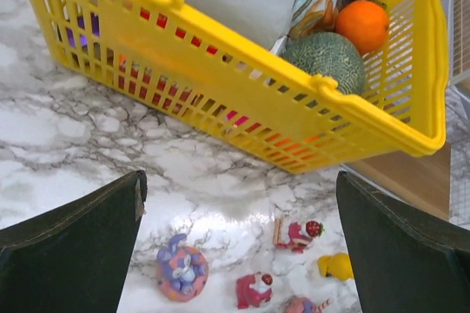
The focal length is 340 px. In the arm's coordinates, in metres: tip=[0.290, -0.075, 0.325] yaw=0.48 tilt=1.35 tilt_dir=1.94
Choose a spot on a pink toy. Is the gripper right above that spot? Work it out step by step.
Pink toy: at (254, 292)
Where the gripper would land: (134, 252)
Error right in the image ≈ 0.133 m
Error up in the image ≈ -0.042 m
Image right, in the arm's axes = (cos(yaw), sin(yaw)) = (cos(0.48), sin(0.48)) = (0.887, 0.462)
Image up, in the arm's axes = (-sin(yaw), cos(yaw)) = (-0.462, 0.887)
Move = error right × image right + error up × image up = 0.133 × (0.887, 0.462) + (-0.042) × (-0.462, 0.887) = (0.137, 0.024) m
New position = tip + move = (0.290, -0.075) + (0.137, 0.024) = (0.427, -0.051) m
Length of the move = √(0.137² + 0.024²) = 0.139 m
Lined up (within 0.02 m)? 0.139 ≥ 0.02, so no
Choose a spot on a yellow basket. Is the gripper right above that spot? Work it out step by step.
Yellow basket: at (158, 50)
Where the gripper would land: (134, 252)
Error right in the image ≈ -0.025 m (measured parallel to the ground, though from here the point appears right of the landing spot)
Error up in the image ≈ 0.172 m
Image right, in the arm's axes = (cos(yaw), sin(yaw)) = (cos(0.48), sin(0.48)) = (0.887, 0.462)
Image up, in the arm's axes = (-sin(yaw), cos(yaw)) = (-0.462, 0.887)
Move = error right × image right + error up × image up = -0.025 × (0.887, 0.462) + 0.172 × (-0.462, 0.887) = (-0.102, 0.141) m
New position = tip + move = (0.290, -0.075) + (-0.102, 0.141) = (0.188, 0.066) m
Length of the move = √((-0.102)² + 0.141²) = 0.174 m
Lined up (within 0.02 m)? 0.174 ≥ 0.02, so no
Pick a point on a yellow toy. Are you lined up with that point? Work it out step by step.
Yellow toy: at (335, 265)
Where the gripper would land: (134, 252)
Error right in the image ≈ 0.266 m
Error up in the image ≈ -0.007 m
Image right, in the arm's axes = (cos(yaw), sin(yaw)) = (cos(0.48), sin(0.48)) = (0.887, 0.462)
Image up, in the arm's axes = (-sin(yaw), cos(yaw)) = (-0.462, 0.887)
Move = error right × image right + error up × image up = 0.266 × (0.887, 0.462) + (-0.007) × (-0.462, 0.887) = (0.239, 0.117) m
New position = tip + move = (0.290, -0.075) + (0.239, 0.117) = (0.529, 0.042) m
Length of the move = √(0.239² + 0.117²) = 0.266 m
Lined up (within 0.02 m)? 0.266 ≥ 0.02, so no
